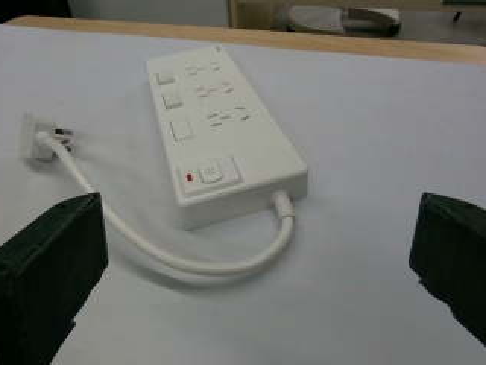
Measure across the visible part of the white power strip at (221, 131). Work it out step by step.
True size ≈ 8.4 cm
Opposite edges: (164, 145), (273, 120)
Size in the image = √((273 − 164)² + (145 − 120)²) = 112 px
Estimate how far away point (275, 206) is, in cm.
21.2
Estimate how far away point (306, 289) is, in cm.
17.9
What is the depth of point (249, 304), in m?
0.176
